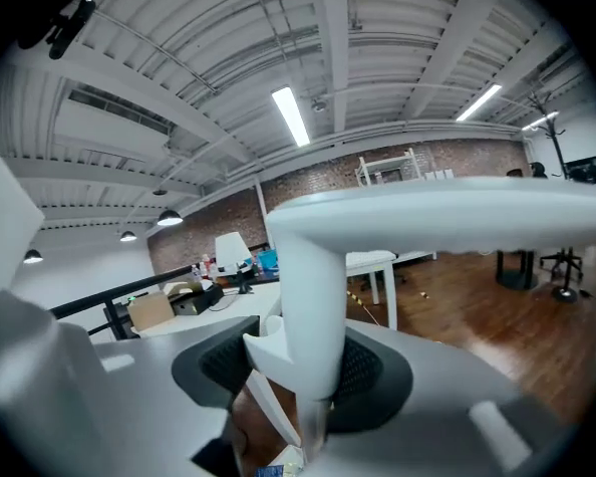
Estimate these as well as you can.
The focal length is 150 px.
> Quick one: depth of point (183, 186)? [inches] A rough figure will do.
126 inches
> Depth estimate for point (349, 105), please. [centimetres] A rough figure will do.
217 centimetres
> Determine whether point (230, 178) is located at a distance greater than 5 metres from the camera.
no
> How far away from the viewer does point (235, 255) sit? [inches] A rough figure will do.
31 inches
